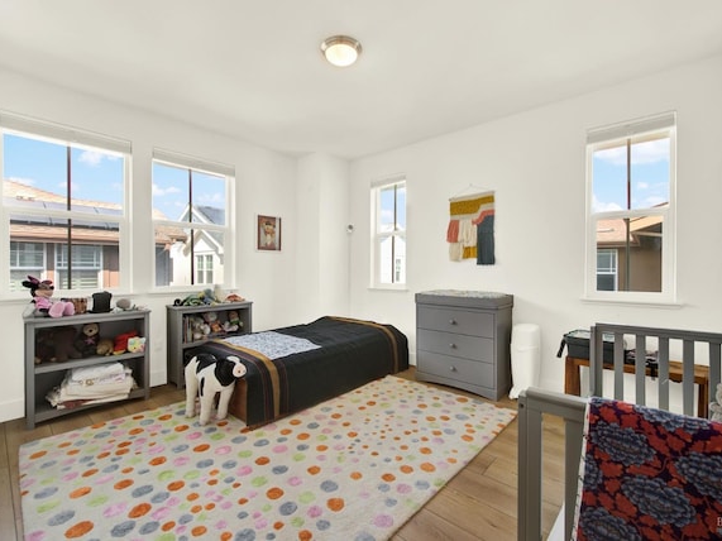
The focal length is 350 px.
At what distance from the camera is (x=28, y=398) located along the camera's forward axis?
2386 millimetres

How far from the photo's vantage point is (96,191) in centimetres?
306

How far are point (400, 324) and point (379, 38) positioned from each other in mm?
2963

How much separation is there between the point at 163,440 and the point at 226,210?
2.49 meters

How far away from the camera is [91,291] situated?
2993 mm

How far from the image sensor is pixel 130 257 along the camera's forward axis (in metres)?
3.19

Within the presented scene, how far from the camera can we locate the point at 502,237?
3431 millimetres

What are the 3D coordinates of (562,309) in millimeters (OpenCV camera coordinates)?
(1744, 335, 3057)

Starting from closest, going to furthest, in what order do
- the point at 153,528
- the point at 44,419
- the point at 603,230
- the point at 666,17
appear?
the point at 153,528, the point at 666,17, the point at 44,419, the point at 603,230

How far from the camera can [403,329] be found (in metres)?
4.21

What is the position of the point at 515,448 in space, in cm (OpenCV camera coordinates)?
(97, 112, 221)

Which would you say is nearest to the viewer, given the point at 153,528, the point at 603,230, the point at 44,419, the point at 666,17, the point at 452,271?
the point at 153,528

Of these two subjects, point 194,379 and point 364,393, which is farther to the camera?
point 364,393

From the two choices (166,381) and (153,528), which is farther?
(166,381)

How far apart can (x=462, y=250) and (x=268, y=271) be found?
230 centimetres

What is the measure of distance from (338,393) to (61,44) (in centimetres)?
319

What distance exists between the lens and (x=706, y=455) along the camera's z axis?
2.32ft

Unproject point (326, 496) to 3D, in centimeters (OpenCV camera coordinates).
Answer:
(-17, 111, 172)

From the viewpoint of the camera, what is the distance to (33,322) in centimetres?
238

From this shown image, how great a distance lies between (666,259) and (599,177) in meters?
0.81

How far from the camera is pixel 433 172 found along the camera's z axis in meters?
3.93

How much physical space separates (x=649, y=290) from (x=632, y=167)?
978 mm

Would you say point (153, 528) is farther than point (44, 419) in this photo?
No
